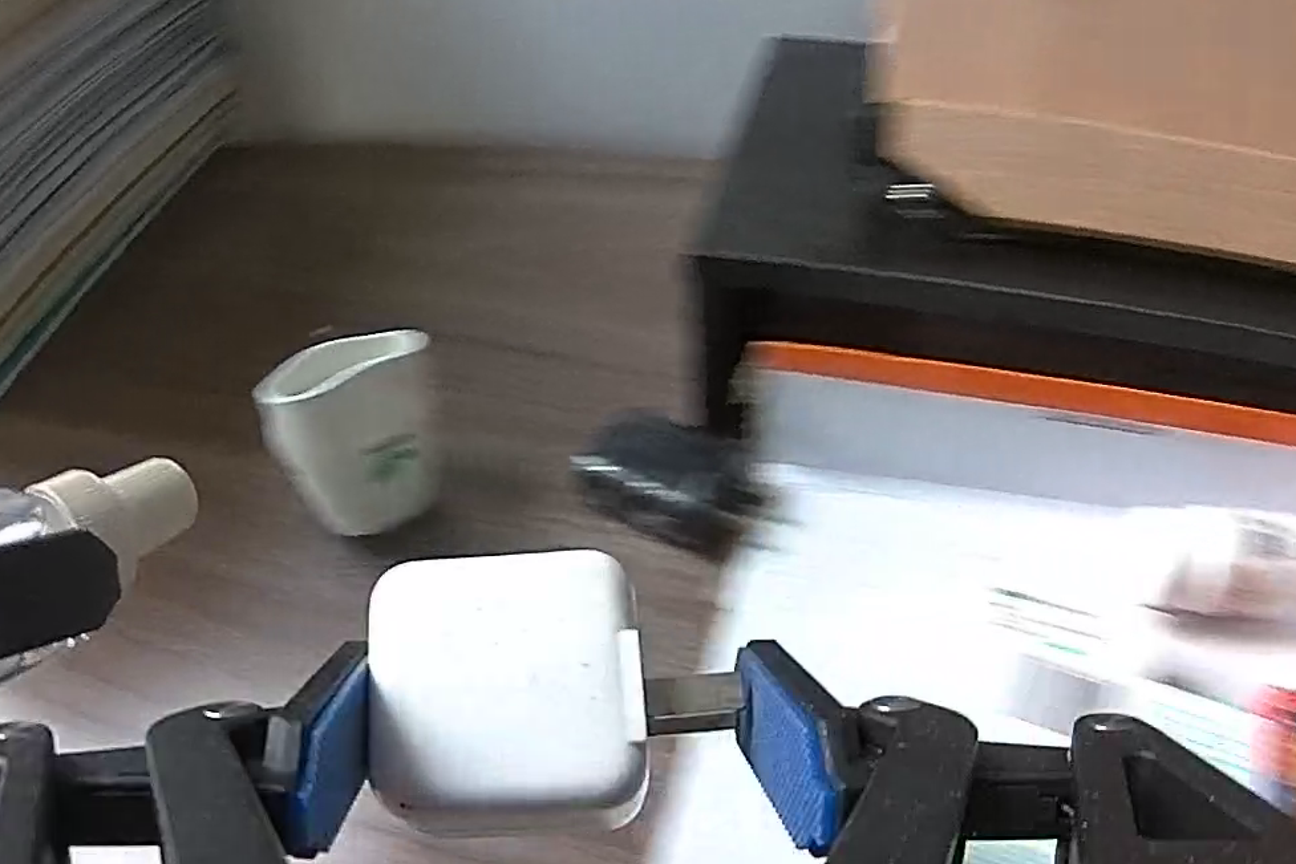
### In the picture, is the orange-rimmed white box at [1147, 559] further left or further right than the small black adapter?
Right.

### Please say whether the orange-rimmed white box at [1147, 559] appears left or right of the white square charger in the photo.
Right.

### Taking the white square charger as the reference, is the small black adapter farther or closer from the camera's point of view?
Farther.

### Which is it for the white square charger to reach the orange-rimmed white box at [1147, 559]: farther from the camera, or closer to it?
Farther.

